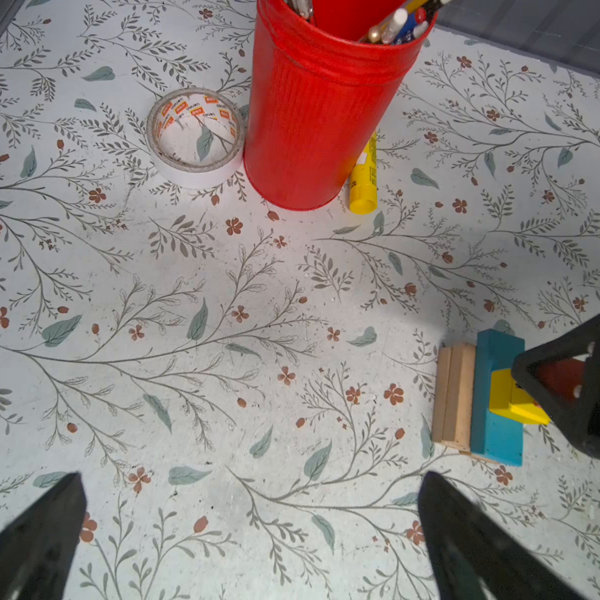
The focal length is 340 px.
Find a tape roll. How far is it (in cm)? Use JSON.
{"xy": [195, 121], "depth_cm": 34.6}
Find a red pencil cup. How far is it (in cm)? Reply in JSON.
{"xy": [325, 82], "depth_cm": 20.6}
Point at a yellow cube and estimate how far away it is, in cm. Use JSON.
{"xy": [512, 403], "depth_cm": 22.7}
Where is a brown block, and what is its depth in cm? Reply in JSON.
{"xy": [455, 373], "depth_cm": 27.4}
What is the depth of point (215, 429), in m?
0.265
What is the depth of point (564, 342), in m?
0.189
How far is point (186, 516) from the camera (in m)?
0.246
